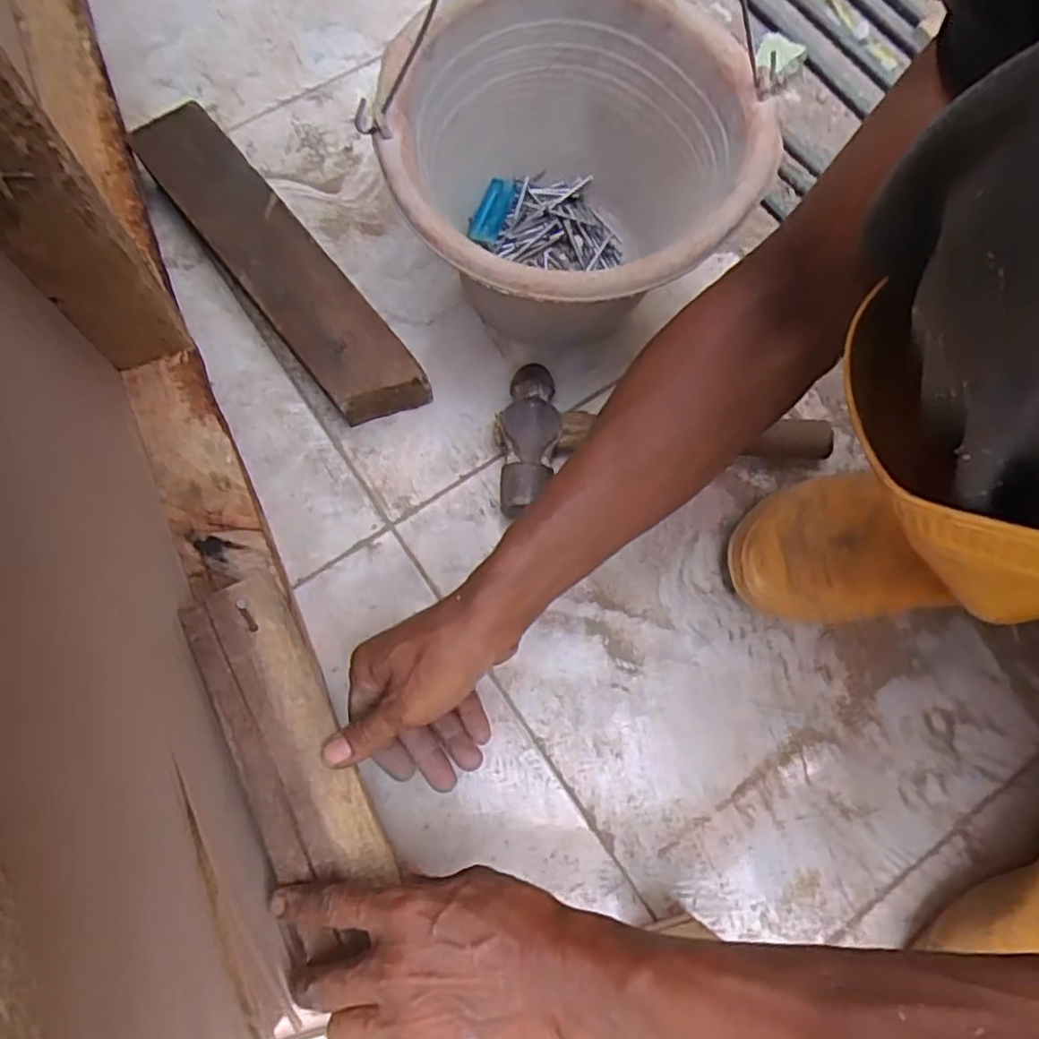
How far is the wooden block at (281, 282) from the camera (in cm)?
53.7
